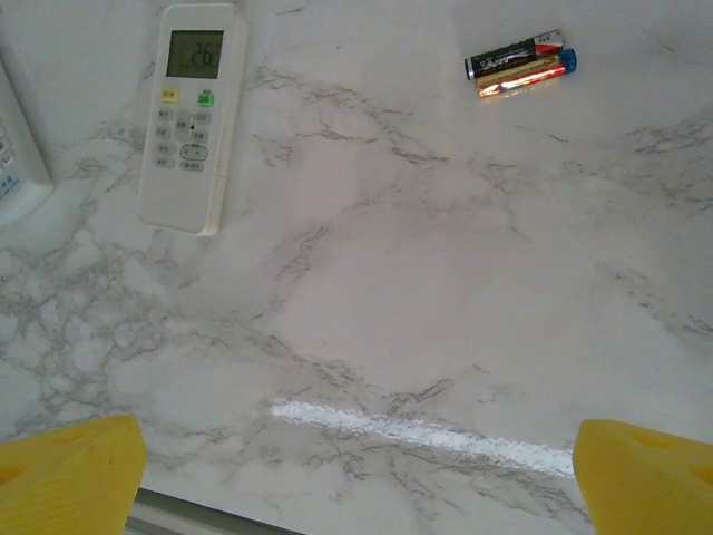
Tell me the x, y, z offset in centimeters from the gripper's fingertips to the dark battery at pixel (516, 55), along camera axes x right, y down, z forward.
Answer: 7.1, -13.3, 10.3
Estimate where the white remote control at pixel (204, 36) is relative to the camera in 3D, returning x, y, z in centimeters with axes x right, y down, z forward.
Answer: -8.6, -13.4, 24.7
